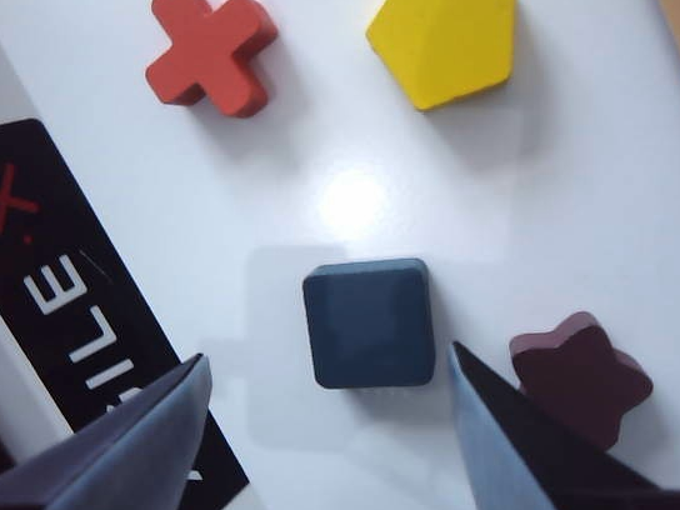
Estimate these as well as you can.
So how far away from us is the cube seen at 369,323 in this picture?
0.155 m
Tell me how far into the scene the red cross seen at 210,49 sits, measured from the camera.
0.149 m
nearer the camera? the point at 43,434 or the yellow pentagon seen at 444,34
the yellow pentagon seen at 444,34
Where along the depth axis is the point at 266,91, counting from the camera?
0.161 m
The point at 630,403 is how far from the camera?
0.144 m
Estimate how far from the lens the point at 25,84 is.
0.176 m
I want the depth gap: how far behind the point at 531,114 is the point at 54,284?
0.092 m
